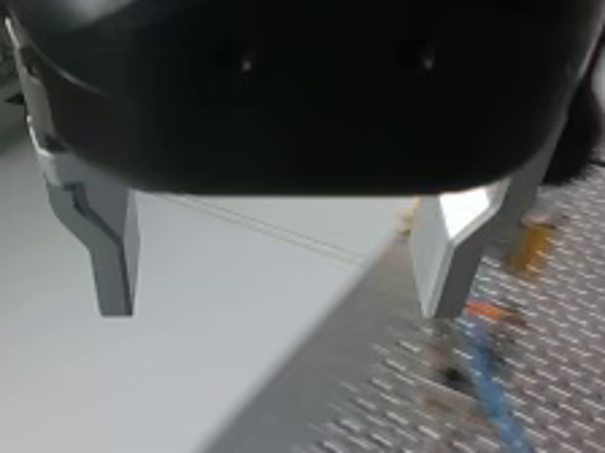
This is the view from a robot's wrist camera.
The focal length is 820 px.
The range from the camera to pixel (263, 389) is 0.5 meters.
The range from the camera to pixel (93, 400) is 1.4 meters.
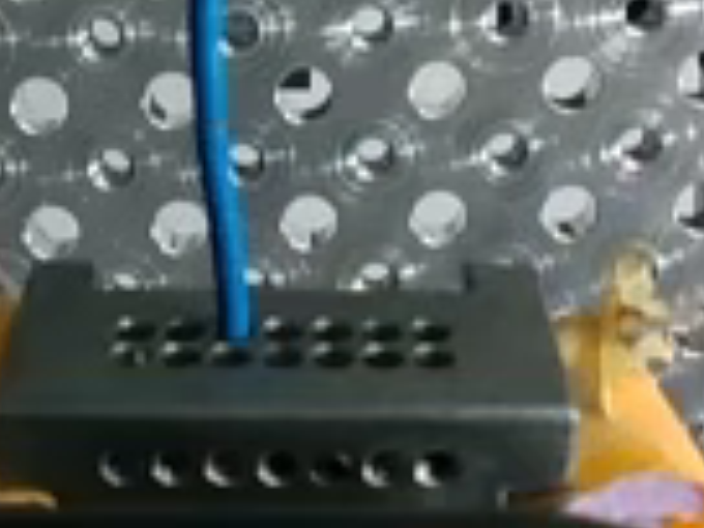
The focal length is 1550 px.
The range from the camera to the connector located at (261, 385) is 0.1 meters.
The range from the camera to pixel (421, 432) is 0.1 meters.
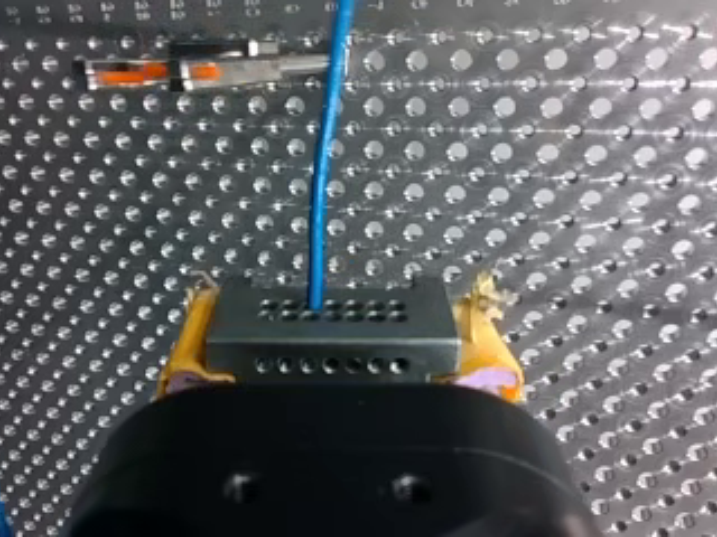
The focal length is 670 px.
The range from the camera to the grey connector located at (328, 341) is 0.1 meters.
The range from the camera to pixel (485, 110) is 0.3 meters.
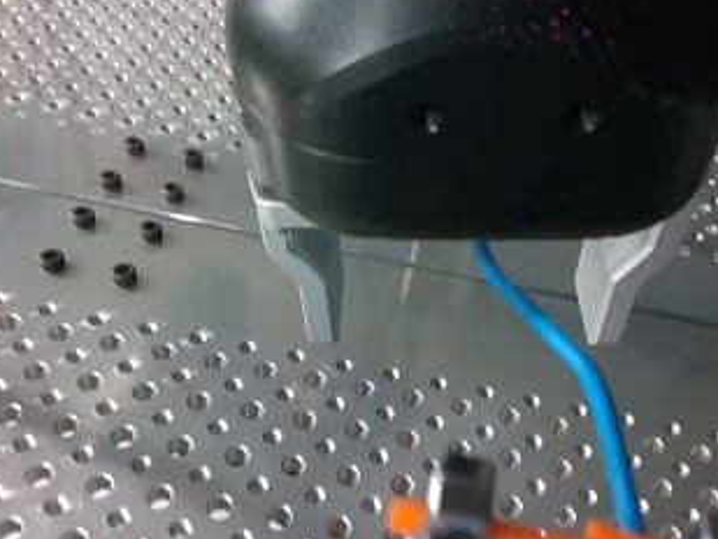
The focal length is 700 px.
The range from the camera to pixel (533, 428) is 0.3 meters.
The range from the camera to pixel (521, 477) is 0.3 meters.
